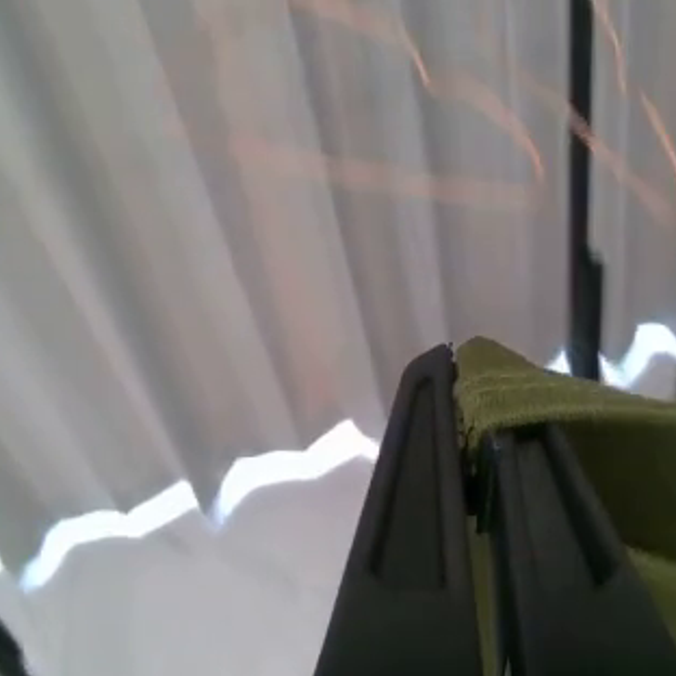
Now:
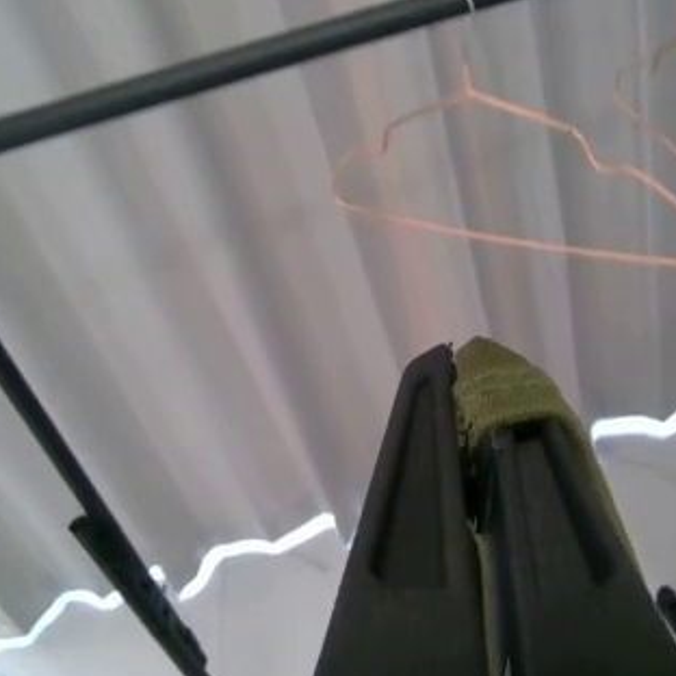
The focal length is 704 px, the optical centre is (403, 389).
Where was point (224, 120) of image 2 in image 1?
[46, 39]
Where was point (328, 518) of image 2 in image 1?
[185, 488]
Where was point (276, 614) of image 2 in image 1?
[128, 595]
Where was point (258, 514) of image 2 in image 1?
[107, 486]
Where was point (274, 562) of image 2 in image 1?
[127, 540]
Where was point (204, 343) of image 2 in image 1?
[36, 299]
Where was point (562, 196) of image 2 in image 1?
[429, 147]
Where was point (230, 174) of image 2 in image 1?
[57, 104]
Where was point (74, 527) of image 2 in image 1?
out of view
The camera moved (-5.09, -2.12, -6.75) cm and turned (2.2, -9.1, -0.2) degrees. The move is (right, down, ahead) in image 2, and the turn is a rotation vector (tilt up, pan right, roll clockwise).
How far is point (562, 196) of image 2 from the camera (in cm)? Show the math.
Same point in image 1: (429, 147)
Lens distortion: small
With the camera's turn undone = (429, 147) rotated by (-2.2, 9.1, 0.2) degrees = (542, 173)
Parallax in y = 173 − 196 = -23 px
Pixels from centre = 173 − 389 = -216 px
Depth = (focal length × move down − pixels from centre × move ahead) ÷ parallax = (704 × (-2.12) − (-216) × (-6.75)) ÷ (-23) = (-1492.48 − 1458) ÷ (-23) = -2950.48 ÷ (-23) = 128.3 cm
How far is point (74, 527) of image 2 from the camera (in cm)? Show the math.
Same point in image 1: out of view, so can't triangulate
Depth ≈ 72.4 cm
